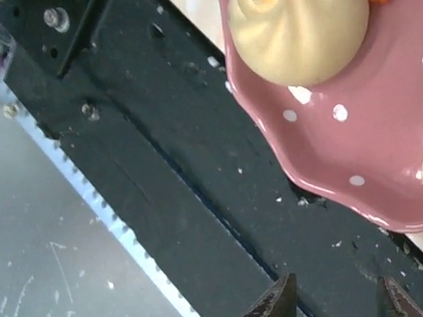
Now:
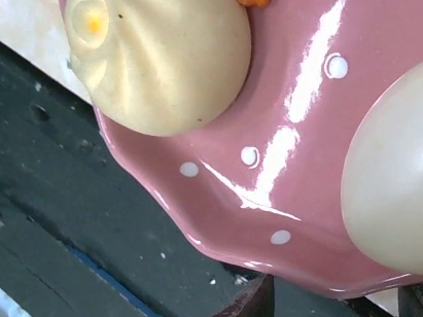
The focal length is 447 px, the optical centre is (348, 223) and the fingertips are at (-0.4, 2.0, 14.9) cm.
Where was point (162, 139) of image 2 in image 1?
[274, 86]
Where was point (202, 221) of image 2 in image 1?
[296, 157]
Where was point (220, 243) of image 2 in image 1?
[308, 176]
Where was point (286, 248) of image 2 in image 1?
[360, 189]
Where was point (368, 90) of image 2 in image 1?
out of view
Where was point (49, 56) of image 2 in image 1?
out of view
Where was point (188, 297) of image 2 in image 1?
[254, 209]
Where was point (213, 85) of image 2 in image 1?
[335, 55]
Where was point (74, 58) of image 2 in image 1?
[240, 13]
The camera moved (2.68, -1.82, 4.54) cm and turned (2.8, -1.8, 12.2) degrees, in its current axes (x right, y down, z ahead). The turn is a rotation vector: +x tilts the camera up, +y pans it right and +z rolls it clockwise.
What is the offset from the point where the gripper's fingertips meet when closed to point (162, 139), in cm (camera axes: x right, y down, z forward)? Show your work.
Same point in image 1: (274, 86)
Lens distortion: small
Without the rotation = (274, 86) rotated by (-2.8, 1.8, -12.2) degrees = (265, 127)
Parallax in x = 265 − 162 = 103 px
Pixels from centre = 265 − 348 = -83 px
Depth = (focal length × move right − pixels from centre × move ahead) ÷ parallax = (447 × 2.68 − (-83) × 4.54) ÷ 103 = (1197.96 − (-376.82)) ÷ 103 = 1574.78 ÷ 103 = 15.3 cm
Right of the camera = (x − centre x) × depth ÷ focal length = (162 − 348) × 15.3 ÷ 447 = -6.4 cm
Down from the camera = (y − centre y) × depth ÷ focal length = (139 − 223) × 15.3 ÷ 447 = -2.9 cm
From the fingertips = (right, down, depth) − fingertips = (-6.4, -2.9, 15.3) − (-0.4, 2.0, 14.9) = (-6.0, -4.9, 0.4) cm
Between the fingers? no
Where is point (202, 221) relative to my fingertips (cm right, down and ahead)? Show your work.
Same point in image 1: (296, 157)
Lens distortion: small
Without the rotation = (296, 157) rotated by (-2.8, 1.8, -12.2) degrees = (300, 190)
Parallax in x = 300 − 202 = 98 px
Pixels from centre = 300 − 348 = -48 px
Depth = (focal length × move right − pixels from centre × move ahead) ÷ parallax = (447 × 2.68 − (-48) × 4.54) ÷ 98 = (1197.96 − (-217.92)) ÷ 98 = 1415.88 ÷ 98 = 14.4 cm
Right of the camera = (x − centre x) × depth ÷ focal length = (202 − 348) × 14.4 ÷ 447 = -4.7 cm
Down from the camera = (y − centre y) × depth ÷ focal length = (221 − 223) × 14.4 ÷ 447 = -0.1 cm
From the fingertips = (right, down, depth) − fingertips = (-4.7, -0.1, 14.4) − (-0.4, 2.0, 14.9) = (-4.3, -2.1, -0.5) cm
Between the fingers? maybe
